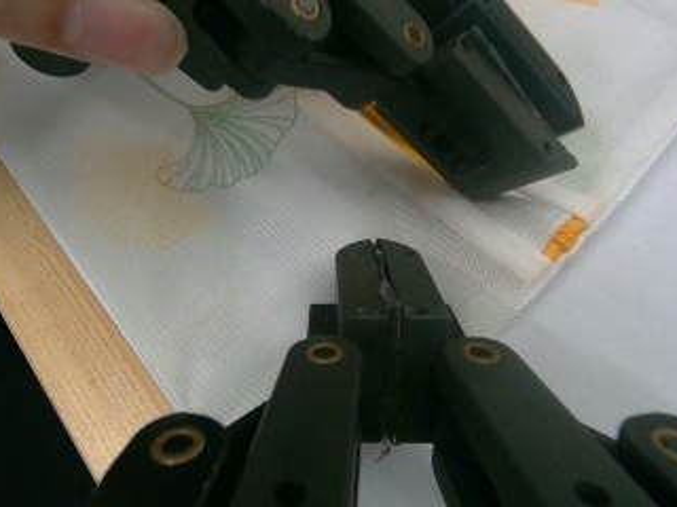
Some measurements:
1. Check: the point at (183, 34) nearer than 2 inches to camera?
nope
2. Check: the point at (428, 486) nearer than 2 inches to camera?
nope
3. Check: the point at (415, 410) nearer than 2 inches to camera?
nope
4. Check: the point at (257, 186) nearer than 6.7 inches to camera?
yep
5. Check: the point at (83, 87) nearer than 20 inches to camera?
yep
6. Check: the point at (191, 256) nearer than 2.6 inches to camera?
nope
